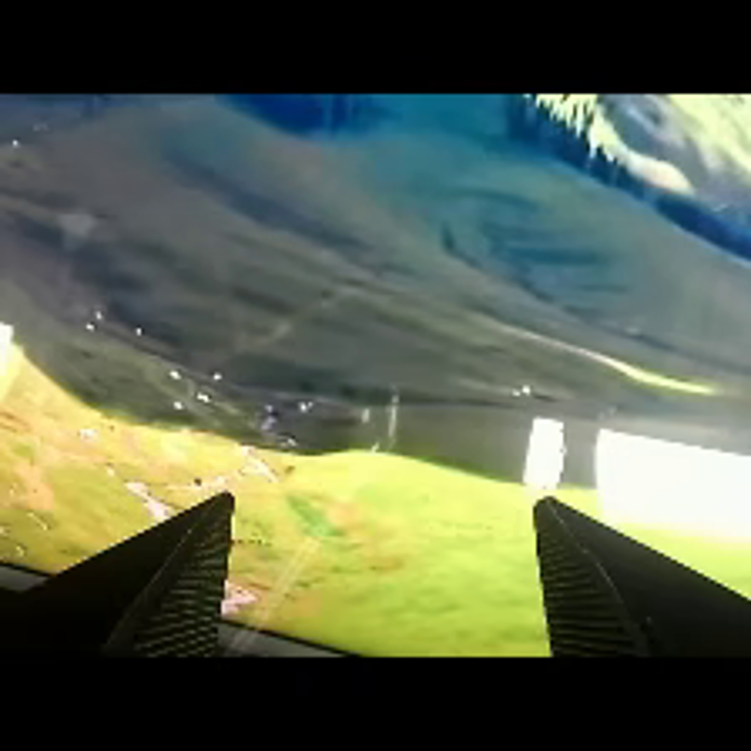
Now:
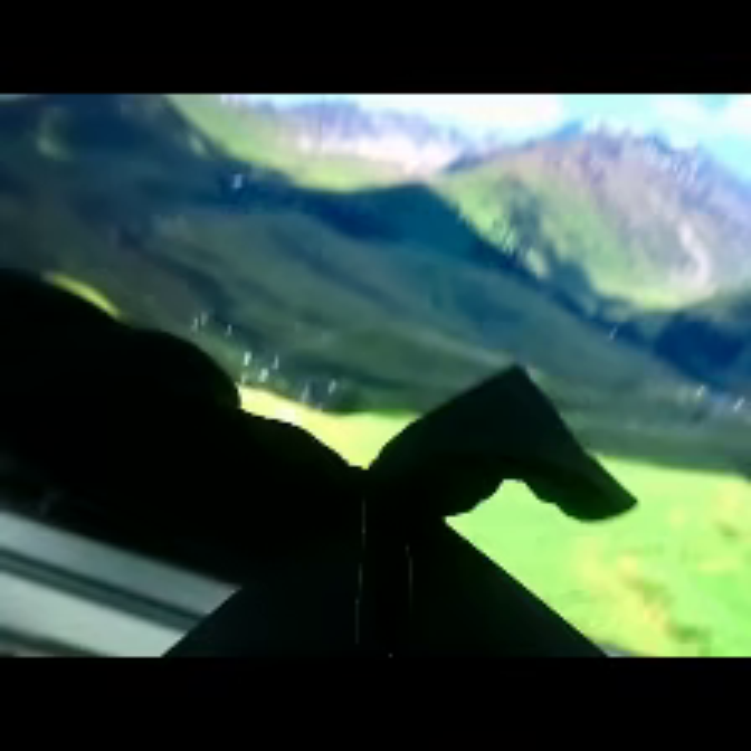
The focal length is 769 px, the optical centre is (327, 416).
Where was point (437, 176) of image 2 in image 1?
out of view
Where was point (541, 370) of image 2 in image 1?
[707, 330]
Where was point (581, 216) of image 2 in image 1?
out of view
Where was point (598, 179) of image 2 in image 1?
out of view
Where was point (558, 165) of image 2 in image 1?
out of view
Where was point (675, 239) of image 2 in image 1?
out of view
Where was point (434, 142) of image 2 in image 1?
out of view
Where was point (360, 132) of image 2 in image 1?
out of view
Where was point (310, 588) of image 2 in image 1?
on the gripper
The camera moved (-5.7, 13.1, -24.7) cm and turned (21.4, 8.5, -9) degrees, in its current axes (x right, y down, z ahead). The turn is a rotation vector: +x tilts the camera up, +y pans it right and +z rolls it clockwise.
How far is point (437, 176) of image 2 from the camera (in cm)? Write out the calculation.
In image 1: out of view, so can't triangulate
Estimated depth ≈ 56.7 cm
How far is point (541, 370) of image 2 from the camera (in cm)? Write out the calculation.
In image 1: (707, 330)
Lens distortion: small
Without the rotation = (707, 330) rotated by (-21.4, -8.5, 9) degrees = (572, 670)
Parallax in y = 670 − 370 = 300 px
Pixels from centre = 670 − 416 = 254 px
Depth = (focal length × move down − pixels from centre × move ahead) / parallax = (769 × 13.1 − 254 × (-24.7)) / 300 = (10073.9 − (-6273.8)) / 300 = 16347.7 / 300 = 54.5 cm
